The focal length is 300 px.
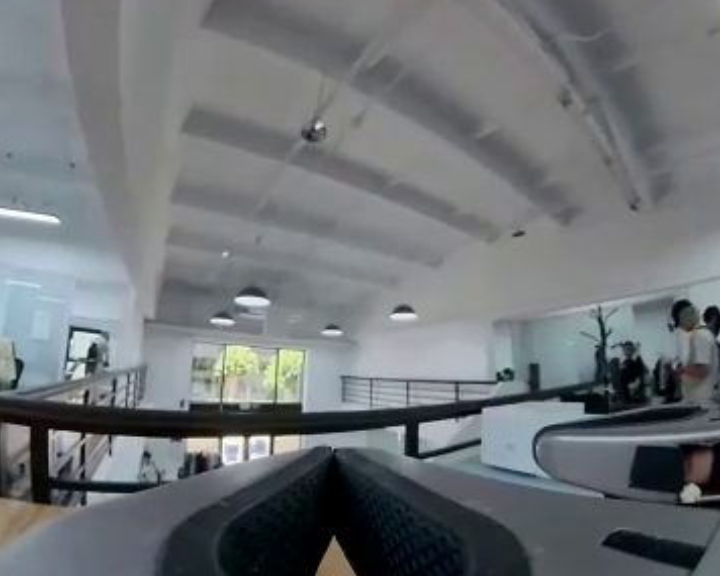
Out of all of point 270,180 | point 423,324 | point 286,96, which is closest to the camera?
point 286,96

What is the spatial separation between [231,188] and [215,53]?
225.1cm

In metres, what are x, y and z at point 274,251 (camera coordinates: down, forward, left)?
(-0.734, 5.906, 1.694)

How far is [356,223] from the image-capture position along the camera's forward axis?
543.3 cm

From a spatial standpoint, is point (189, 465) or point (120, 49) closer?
point (120, 49)

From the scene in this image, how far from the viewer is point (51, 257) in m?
3.67

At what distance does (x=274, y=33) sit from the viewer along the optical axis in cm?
196.8

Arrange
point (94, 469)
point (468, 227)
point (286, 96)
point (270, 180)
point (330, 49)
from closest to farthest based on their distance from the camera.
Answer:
point (94, 469) → point (330, 49) → point (286, 96) → point (270, 180) → point (468, 227)

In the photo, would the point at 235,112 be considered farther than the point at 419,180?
No

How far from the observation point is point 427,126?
2877 millimetres

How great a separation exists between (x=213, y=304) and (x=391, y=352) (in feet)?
13.93

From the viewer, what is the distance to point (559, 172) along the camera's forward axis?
12.445ft

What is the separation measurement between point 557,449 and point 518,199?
5.31 m

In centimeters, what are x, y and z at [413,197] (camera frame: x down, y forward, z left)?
(-139.3, 462.0, -83.0)

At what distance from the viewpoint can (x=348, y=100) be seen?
9.120 feet

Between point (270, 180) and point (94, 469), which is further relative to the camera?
point (270, 180)

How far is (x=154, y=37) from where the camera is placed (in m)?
1.07

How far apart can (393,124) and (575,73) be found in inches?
72.83

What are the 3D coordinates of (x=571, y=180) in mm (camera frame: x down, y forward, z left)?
(-1546, 3926, -3060)

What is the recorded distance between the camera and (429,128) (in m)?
2.89

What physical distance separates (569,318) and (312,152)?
5.73m

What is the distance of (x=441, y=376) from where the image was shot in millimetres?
6290

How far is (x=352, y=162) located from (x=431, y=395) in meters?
4.91
